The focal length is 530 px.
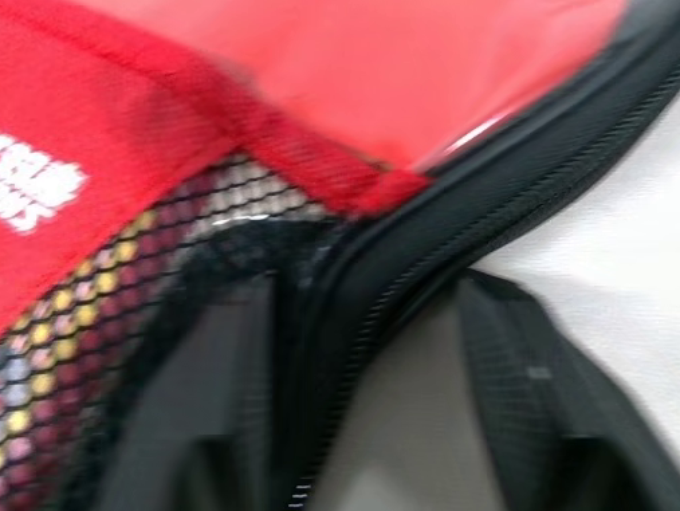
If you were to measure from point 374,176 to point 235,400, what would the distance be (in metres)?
0.05

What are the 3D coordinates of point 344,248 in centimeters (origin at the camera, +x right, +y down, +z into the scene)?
(0.1, -0.1, 9.0)

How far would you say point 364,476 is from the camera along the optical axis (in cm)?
9.7

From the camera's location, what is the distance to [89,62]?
10.8 cm

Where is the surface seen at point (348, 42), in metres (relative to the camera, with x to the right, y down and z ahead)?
(0.002, -0.041, 0.101)

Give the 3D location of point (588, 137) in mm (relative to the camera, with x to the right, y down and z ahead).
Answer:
(41, -20, 90)

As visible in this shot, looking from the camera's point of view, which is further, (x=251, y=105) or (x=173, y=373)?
(x=251, y=105)

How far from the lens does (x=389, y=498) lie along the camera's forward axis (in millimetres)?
99

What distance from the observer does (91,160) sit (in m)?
0.10

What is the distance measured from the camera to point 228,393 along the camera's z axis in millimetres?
66

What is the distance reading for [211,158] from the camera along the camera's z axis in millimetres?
96

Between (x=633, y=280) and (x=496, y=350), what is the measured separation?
0.134 ft

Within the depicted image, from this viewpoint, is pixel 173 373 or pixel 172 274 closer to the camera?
pixel 173 373

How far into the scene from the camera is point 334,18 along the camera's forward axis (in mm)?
104

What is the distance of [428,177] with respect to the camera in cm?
9.0

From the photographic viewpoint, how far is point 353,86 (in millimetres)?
98

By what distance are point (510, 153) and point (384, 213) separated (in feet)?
0.08

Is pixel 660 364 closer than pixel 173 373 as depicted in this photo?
No

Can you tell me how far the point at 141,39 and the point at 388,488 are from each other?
0.356ft

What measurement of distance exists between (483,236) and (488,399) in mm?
26

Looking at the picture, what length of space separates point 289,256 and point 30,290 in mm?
47
